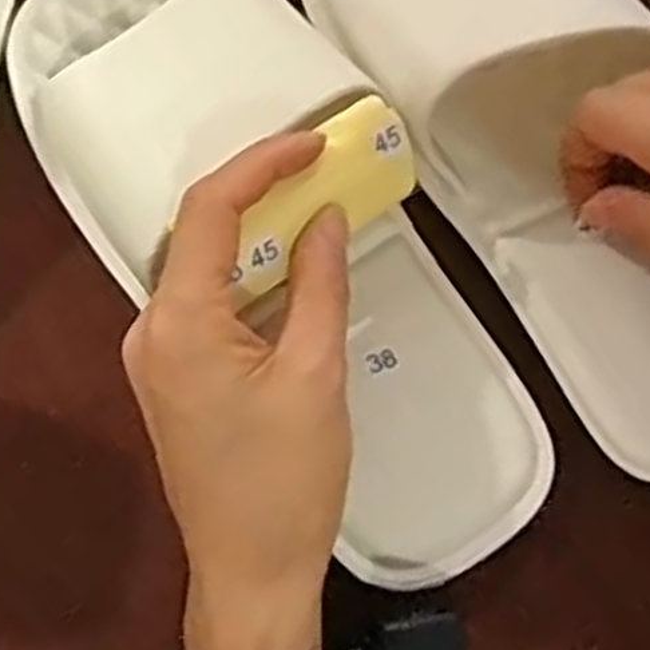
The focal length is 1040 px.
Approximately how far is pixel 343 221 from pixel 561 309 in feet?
0.317

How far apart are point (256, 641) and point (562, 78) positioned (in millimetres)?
236

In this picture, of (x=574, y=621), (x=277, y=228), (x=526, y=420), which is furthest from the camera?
(x=574, y=621)

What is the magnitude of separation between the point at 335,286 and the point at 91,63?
0.146 metres

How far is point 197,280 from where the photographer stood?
11.59 inches

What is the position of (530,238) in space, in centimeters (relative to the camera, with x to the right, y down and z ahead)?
(7.6, -3.2, 38.5)

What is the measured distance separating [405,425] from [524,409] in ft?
0.137

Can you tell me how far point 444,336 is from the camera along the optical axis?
1.217 feet

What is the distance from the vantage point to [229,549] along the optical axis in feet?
0.971

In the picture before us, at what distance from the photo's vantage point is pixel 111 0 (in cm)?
40.7

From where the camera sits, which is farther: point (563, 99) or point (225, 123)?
point (563, 99)

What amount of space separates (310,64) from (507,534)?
174mm

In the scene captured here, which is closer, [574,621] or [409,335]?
[409,335]

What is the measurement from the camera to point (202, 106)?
370mm

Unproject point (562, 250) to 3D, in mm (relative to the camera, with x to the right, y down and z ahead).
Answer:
(87, -27, 383)

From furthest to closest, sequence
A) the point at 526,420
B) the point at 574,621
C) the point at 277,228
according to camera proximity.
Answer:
1. the point at 574,621
2. the point at 526,420
3. the point at 277,228

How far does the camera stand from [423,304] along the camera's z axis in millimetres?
374

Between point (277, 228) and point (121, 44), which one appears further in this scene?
point (121, 44)

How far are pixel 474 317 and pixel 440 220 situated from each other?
42 millimetres

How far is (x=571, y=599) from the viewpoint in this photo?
1.627 feet

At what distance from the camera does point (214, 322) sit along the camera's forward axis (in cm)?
29.5

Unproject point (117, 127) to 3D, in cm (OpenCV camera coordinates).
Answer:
(-7.6, -7.3, 37.8)

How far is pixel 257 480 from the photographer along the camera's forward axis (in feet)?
0.962
